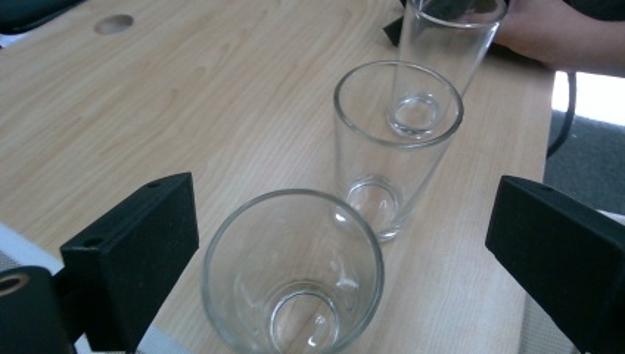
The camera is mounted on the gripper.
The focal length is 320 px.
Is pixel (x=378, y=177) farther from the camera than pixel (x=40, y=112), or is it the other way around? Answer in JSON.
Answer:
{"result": "pixel (x=40, y=112)"}
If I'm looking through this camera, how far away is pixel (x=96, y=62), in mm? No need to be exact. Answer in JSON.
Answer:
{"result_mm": 371}
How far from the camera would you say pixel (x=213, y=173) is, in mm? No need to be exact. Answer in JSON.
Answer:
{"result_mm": 272}
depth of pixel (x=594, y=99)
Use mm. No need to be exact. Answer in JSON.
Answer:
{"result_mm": 1163}
